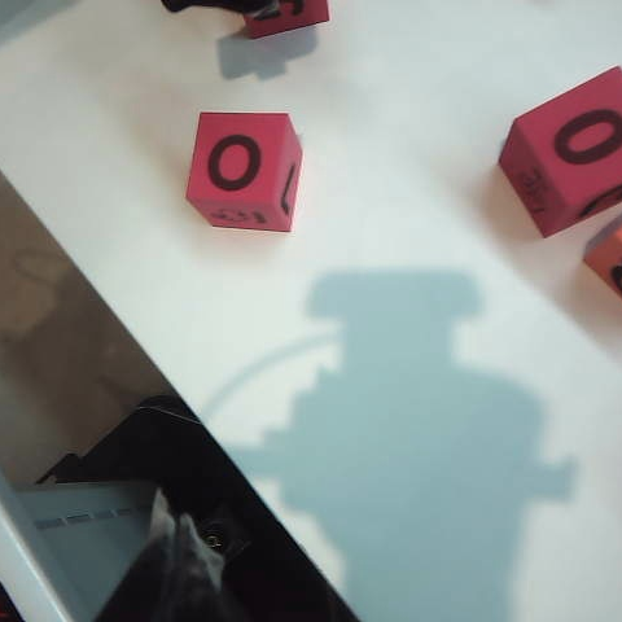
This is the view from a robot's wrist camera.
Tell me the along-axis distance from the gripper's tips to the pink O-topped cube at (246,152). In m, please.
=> Around 0.250 meters forward.
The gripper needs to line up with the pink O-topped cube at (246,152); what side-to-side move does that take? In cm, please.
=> 1.3 centimeters to the right, more or less.
